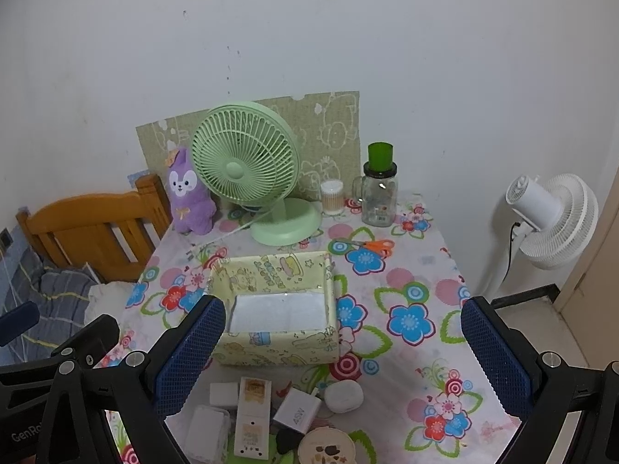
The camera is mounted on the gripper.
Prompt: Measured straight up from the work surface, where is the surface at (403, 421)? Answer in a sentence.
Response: Relative to the work surface, the height of the surface at (403, 421) is 0.0 centimetres.

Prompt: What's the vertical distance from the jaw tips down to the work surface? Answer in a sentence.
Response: The tool tip's height over the work surface is 30.0 centimetres.

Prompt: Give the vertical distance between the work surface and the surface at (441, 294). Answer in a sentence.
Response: Measured up from the work surface, the surface at (441, 294) is at 0.0 centimetres.

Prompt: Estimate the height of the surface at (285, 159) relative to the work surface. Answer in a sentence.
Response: The surface at (285, 159) is 21.7 centimetres above the work surface.

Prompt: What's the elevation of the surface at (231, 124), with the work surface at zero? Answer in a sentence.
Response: The surface at (231, 124) is 29.3 centimetres above the work surface.

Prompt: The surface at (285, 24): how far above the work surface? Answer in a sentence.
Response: Measured up from the work surface, the surface at (285, 24) is at 45.9 centimetres.

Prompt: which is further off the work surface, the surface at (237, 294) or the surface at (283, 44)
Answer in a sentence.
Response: The one that's higher is the surface at (283, 44).

